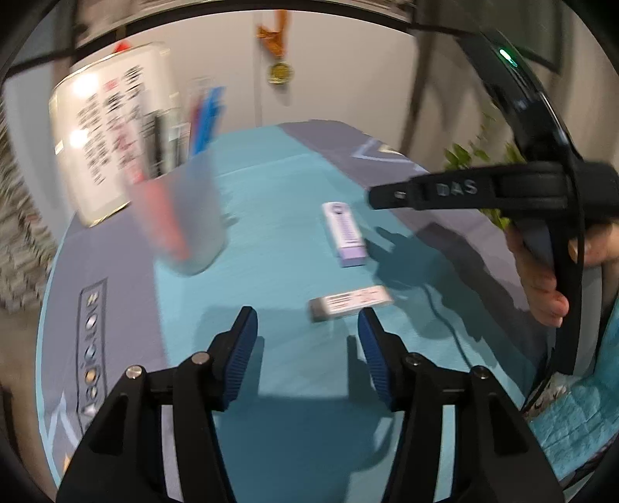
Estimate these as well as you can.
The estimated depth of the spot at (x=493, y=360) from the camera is 13.5 cm.
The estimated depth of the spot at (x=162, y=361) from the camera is 13.0 cm.
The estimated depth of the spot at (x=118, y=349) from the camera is 12.8 cm.
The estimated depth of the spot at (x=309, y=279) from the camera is 18.9 cm.
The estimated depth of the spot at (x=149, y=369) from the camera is 12.3 cm.
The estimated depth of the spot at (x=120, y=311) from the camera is 15.1 cm.
